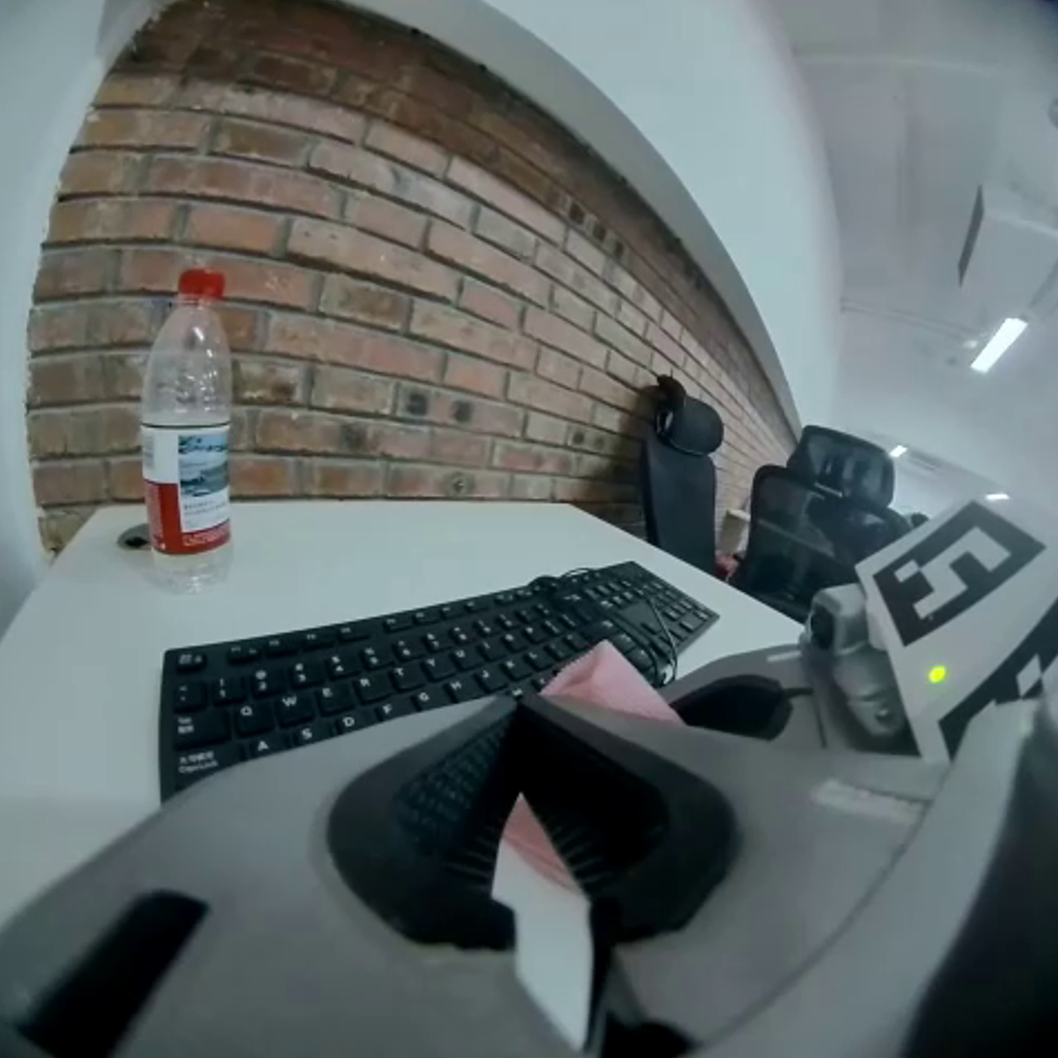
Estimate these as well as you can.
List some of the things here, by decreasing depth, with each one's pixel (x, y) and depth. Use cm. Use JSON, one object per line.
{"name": "black office chair", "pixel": [807, 537], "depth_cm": 85.3}
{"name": "black office chair", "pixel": [678, 479], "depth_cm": 73.4}
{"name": "pink cloth", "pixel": [604, 678], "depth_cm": 13.0}
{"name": "black keyboard", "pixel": [221, 704], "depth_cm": 11.5}

